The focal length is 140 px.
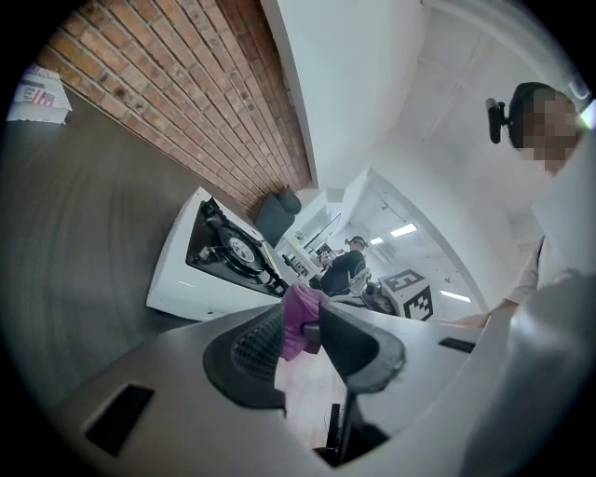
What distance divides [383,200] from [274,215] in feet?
10.744

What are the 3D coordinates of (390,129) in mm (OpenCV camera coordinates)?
(1335, -1562, 1584)

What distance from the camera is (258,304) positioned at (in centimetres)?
19.3

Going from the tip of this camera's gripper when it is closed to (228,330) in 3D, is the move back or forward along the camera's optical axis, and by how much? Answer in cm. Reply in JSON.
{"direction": "back", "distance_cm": 4.6}

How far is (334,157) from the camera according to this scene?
1240 mm

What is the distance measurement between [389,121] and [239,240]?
7.449 feet

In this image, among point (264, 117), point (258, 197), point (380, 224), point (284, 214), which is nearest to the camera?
point (264, 117)

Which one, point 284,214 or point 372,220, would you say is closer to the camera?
point 284,214

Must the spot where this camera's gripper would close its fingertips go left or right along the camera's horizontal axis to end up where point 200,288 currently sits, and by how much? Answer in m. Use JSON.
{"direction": "left", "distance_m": 0.117}

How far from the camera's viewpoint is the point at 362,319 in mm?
76

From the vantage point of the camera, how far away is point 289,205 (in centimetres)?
129.0

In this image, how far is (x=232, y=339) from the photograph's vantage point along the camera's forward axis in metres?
0.058

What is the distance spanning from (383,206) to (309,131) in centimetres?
345.9

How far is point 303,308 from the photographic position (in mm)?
168

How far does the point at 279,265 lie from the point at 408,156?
212.9 cm

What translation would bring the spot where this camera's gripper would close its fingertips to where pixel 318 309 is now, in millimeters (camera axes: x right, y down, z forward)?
(15, 45, 60)

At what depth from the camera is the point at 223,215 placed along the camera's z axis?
28.4 centimetres

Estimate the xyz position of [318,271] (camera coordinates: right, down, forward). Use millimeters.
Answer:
(206, 428, 1592)

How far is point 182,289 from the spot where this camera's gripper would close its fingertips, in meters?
0.127

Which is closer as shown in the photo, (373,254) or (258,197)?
(258,197)

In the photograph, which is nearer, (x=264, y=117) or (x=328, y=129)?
(x=264, y=117)

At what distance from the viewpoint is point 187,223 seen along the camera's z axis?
18.3cm

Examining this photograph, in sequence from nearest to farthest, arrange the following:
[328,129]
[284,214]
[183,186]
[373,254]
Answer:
1. [183,186]
2. [328,129]
3. [284,214]
4. [373,254]

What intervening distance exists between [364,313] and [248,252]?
0.895ft

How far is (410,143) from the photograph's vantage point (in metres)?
1.498

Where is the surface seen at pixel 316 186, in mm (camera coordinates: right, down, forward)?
(179, -537, 1532)

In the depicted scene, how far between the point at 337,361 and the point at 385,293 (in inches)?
5.52
